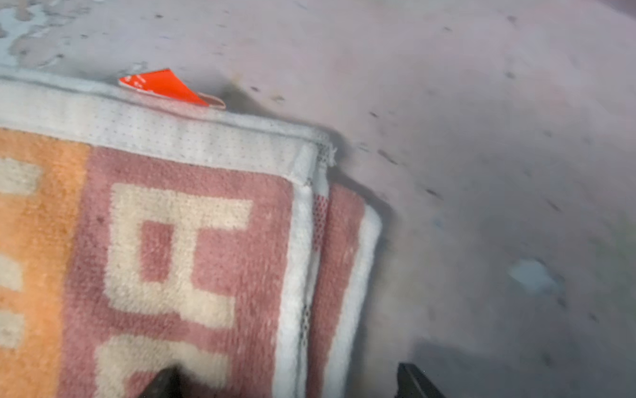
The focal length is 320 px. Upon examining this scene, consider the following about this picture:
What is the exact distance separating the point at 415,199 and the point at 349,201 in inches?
1.14

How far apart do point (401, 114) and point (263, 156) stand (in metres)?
0.063

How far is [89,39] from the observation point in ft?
0.448

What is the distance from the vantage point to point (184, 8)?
14.3 cm

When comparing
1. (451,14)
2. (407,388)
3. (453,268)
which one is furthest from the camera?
(451,14)

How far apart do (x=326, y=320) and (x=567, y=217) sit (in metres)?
0.093

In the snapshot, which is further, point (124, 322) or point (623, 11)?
point (623, 11)

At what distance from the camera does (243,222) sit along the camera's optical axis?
3.73 inches

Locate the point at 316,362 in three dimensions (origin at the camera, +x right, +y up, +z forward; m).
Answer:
(-0.001, -0.046, 0.098)

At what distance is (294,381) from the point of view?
3.52 inches

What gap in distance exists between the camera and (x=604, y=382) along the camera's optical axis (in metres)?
0.110

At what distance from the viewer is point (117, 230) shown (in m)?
0.091

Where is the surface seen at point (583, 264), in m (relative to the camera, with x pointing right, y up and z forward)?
(0.089, -0.021, 0.120)

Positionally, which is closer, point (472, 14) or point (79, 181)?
point (79, 181)

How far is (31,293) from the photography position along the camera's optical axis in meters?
0.086

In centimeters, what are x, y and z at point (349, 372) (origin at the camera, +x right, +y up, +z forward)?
(1.0, -5.2, 10.6)

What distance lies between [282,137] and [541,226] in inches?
3.78

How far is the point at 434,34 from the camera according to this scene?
0.473 feet

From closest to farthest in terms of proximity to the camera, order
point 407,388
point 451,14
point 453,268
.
1. point 407,388
2. point 453,268
3. point 451,14

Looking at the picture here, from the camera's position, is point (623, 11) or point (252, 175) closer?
point (252, 175)

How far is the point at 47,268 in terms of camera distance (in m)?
0.086

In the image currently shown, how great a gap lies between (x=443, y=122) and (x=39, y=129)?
142 millimetres

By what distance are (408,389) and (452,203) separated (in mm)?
63
